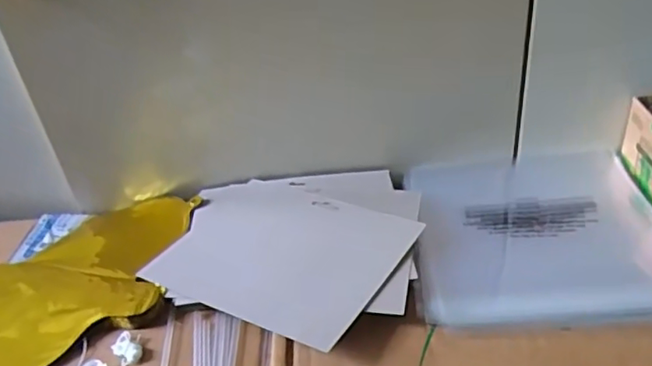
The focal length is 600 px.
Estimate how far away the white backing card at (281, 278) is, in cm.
52.0
